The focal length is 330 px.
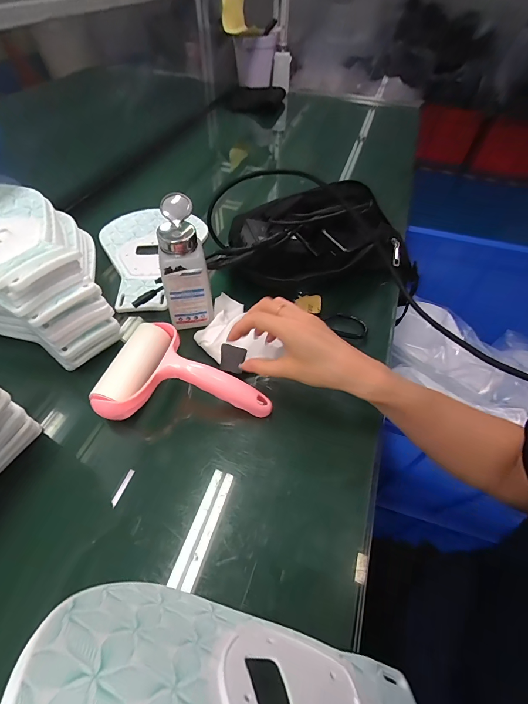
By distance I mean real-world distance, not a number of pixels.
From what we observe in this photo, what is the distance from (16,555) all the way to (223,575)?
22.9cm

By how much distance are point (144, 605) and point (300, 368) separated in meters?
0.207

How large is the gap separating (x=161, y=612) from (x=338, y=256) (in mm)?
418

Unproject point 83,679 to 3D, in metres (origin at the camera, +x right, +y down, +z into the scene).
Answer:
(-0.078, 0.141, 0.141)

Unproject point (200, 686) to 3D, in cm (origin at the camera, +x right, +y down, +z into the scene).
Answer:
(-3.2, 16.6, 16.3)

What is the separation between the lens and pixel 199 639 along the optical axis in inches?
7.67

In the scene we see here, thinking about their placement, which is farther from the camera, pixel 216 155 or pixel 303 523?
pixel 216 155

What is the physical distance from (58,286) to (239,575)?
30.8 cm

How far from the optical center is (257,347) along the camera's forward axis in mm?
390

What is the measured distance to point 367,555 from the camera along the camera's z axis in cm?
28.4

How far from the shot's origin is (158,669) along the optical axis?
16.2 cm

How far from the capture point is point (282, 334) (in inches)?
12.17

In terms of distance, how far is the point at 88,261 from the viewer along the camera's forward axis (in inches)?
17.52

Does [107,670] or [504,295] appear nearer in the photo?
[107,670]

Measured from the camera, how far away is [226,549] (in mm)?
281

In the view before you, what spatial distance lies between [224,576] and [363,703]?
0.394 ft

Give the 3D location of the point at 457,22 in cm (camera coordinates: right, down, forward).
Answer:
(111.8, -190.2, 188.7)

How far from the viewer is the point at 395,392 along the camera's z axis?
0.991 ft

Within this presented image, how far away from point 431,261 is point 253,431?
0.610 metres

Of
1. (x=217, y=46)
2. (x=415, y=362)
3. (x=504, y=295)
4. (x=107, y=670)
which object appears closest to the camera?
(x=107, y=670)

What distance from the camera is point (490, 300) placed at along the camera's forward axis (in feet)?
2.491

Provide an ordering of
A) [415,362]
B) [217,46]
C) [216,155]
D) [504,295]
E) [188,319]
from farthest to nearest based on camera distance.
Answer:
[216,155], [217,46], [504,295], [415,362], [188,319]
